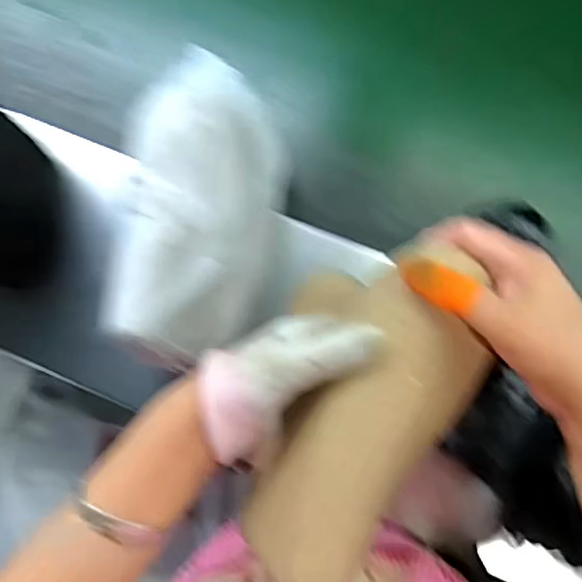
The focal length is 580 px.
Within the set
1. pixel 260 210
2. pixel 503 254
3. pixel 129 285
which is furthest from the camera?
pixel 260 210

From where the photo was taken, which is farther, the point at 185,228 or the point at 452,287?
the point at 185,228

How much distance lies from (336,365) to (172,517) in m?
0.127

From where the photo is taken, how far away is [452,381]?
14.06 inches

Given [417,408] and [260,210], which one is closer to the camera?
[417,408]

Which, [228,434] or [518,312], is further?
[228,434]

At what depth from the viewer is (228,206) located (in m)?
0.475

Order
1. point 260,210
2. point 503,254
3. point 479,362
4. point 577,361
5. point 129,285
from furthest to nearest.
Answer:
point 260,210 → point 129,285 → point 479,362 → point 503,254 → point 577,361

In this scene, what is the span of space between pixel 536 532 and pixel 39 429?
28.40 inches

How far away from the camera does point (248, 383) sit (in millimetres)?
329

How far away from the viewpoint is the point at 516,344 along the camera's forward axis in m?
0.301

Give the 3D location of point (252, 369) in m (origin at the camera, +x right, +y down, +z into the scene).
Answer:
(-0.022, 0.044, 0.331)

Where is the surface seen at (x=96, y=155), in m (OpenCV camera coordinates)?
(-0.206, -0.143, 0.618)

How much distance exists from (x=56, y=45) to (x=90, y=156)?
0.159 metres

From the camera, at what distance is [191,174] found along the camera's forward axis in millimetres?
456

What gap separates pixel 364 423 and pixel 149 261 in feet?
0.671

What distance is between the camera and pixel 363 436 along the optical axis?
0.320 metres

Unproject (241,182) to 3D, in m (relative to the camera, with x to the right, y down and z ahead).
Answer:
(-0.041, -0.090, 0.484)

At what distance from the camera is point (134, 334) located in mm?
418

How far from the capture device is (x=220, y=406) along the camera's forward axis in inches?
13.04

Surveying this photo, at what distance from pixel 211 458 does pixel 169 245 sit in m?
0.170

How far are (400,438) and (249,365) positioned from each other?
0.095 metres

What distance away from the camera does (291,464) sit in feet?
1.084
